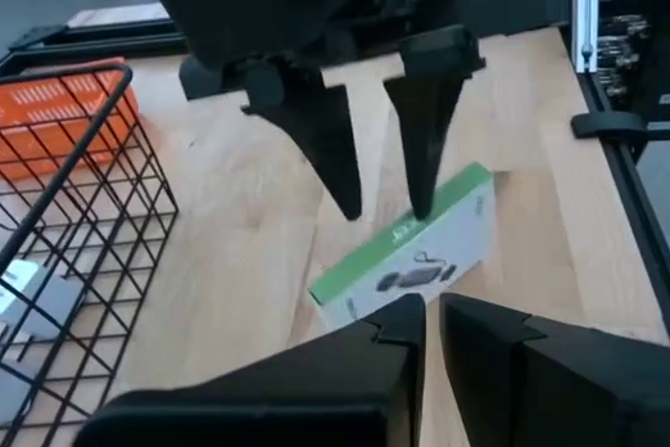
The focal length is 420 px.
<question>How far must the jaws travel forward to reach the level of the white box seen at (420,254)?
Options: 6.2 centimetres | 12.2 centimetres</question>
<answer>12.2 centimetres</answer>
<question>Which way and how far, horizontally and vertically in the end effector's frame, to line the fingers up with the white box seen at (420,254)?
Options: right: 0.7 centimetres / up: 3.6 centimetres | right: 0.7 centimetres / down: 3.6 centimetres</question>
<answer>right: 0.7 centimetres / down: 3.6 centimetres</answer>
